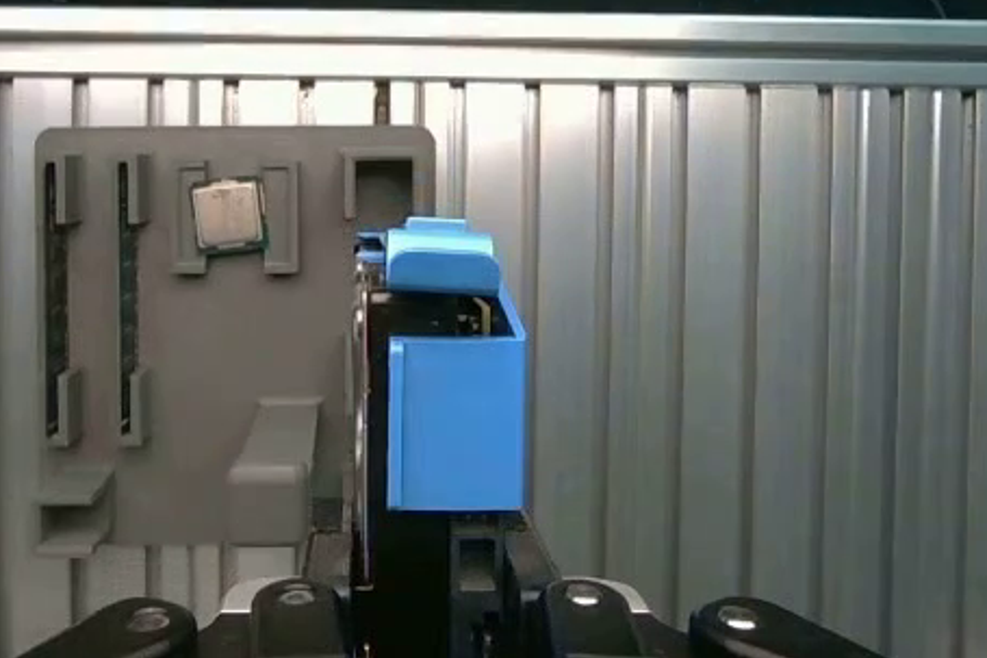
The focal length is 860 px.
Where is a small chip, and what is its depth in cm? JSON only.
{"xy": [228, 218], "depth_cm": 43.4}
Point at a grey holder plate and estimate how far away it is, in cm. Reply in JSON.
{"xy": [207, 368], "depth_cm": 44.7}
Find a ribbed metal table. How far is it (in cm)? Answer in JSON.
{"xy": [768, 391], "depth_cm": 46.2}
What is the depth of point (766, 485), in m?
0.462
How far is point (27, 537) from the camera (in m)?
0.455
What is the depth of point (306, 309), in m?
0.448
